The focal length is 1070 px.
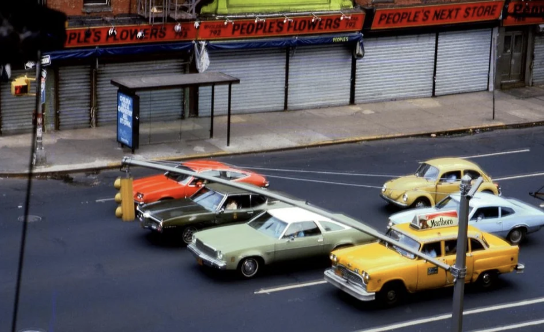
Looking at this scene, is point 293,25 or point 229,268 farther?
point 293,25

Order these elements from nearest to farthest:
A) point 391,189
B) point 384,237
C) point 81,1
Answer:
point 384,237 < point 391,189 < point 81,1

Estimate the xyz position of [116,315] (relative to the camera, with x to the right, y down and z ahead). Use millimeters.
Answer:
(-3156, 3036, 21734)

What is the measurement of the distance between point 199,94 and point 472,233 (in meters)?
16.6

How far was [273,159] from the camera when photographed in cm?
3406

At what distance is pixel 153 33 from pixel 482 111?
13575 millimetres

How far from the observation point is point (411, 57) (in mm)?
42875

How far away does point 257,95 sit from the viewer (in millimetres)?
39625

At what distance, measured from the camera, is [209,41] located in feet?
123

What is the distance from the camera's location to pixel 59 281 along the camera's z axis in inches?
915

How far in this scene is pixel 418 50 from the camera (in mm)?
43000

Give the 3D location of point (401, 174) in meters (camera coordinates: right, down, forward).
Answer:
(3.91, 0.26, 32.47)

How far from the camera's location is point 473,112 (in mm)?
41438

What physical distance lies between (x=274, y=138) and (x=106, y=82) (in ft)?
19.5

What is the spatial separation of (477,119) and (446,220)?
16.8 meters

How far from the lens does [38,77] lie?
2080 centimetres

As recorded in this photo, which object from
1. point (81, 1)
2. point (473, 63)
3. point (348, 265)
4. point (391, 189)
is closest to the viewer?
point (348, 265)

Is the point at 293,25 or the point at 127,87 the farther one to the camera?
the point at 293,25

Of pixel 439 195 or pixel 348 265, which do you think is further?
pixel 439 195

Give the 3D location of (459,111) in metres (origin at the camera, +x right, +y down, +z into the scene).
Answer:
(7.23, -2.10, 41.47)

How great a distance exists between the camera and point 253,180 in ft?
95.1

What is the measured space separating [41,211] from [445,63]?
2139cm

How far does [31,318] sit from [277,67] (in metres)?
20.2
